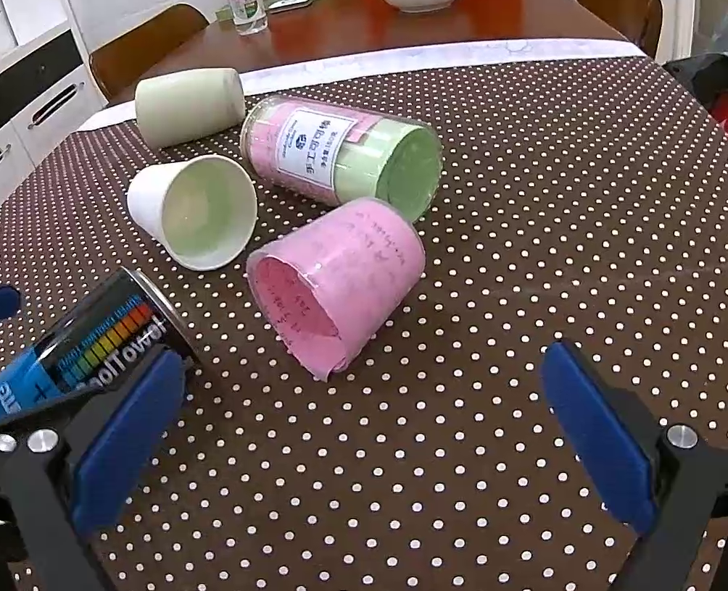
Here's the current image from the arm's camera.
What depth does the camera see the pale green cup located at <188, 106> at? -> Approx. 0.39 m.
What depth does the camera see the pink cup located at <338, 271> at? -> Approx. 0.19 m.
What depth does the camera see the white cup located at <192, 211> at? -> Approx. 0.28 m.
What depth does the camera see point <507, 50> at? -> Approx. 0.45 m.
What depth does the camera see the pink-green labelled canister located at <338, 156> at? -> Approx. 0.25 m.
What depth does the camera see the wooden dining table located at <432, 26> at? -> Approx. 0.57 m.
